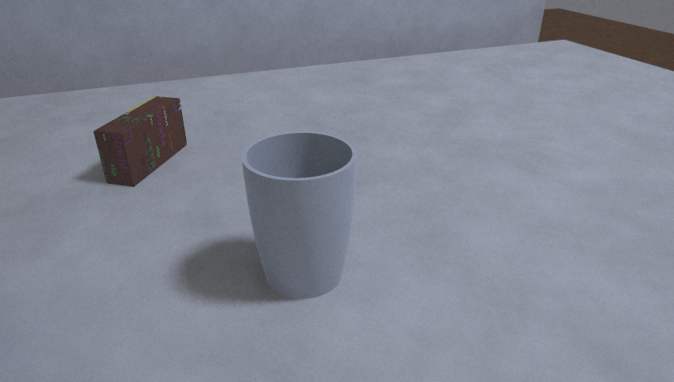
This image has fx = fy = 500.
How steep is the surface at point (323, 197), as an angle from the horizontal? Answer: 89°
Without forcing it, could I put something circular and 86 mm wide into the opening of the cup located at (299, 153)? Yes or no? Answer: No
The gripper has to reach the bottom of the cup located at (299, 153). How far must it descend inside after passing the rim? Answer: 75 mm
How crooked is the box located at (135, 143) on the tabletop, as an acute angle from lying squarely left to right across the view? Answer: 76°
